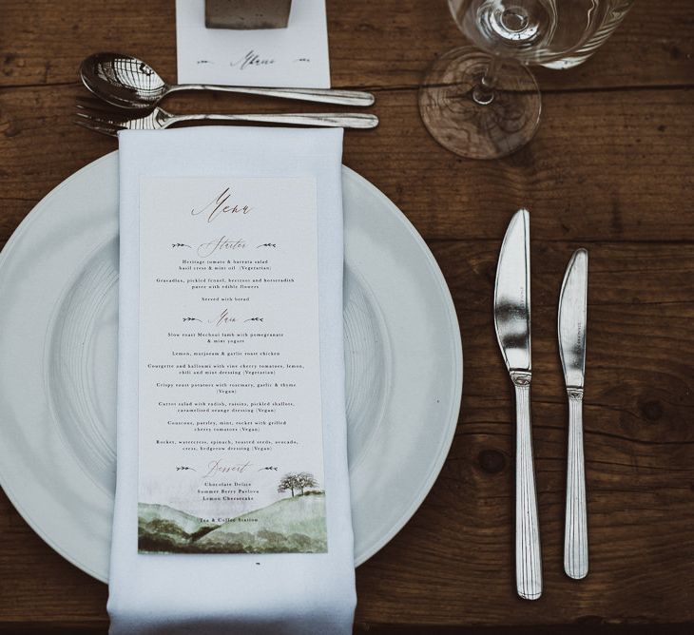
> Which is bigger in real life, the silver knife handle @ (x=526, y=496) or the menu card @ (x=229, y=367)?
The menu card.
> Longest side of the silver knife @ (x=520, y=377) — how long, in centimeters?
~22.4 cm.
> Quick check: width of the white folded napkin, in centimeters?
~12.1 cm.
> Looking at this picture, how long is the silver fork, in centimeters?
~18.1 cm.
> Before I do anything, I need to know how wide the menu card @ (x=229, y=367) is. Use centimeters.
~9.9 cm.
